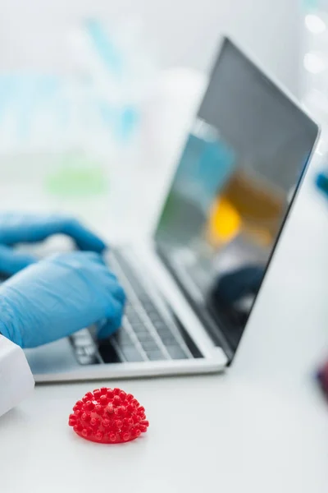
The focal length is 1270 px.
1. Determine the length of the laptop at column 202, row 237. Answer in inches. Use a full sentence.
Physically, the laptop at column 202, row 237 is about 11.6 inches in length.
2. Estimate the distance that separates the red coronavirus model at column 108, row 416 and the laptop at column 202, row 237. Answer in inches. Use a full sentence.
From the red coronavirus model at column 108, row 416 to the laptop at column 202, row 237 it is 12.4 inches.
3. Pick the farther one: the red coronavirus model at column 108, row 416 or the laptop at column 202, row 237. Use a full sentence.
Between the laptop at column 202, row 237 and the red coronavirus model at column 108, row 416, the one that lies farther from the camera is the laptop.
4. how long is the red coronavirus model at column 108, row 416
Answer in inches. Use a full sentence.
The maximum extent of the red coronavirus model at column 108, row 416 is roughly 2.3 inches.
